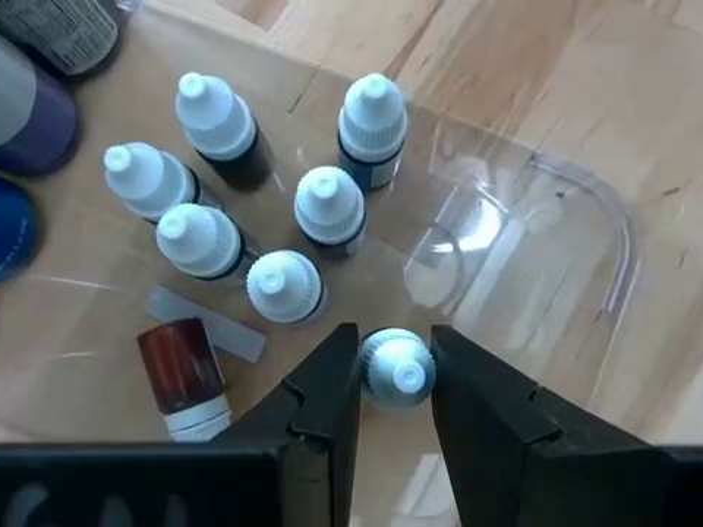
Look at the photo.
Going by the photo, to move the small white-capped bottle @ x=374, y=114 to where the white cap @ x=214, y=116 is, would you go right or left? Left.
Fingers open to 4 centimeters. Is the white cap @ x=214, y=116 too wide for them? Nope.
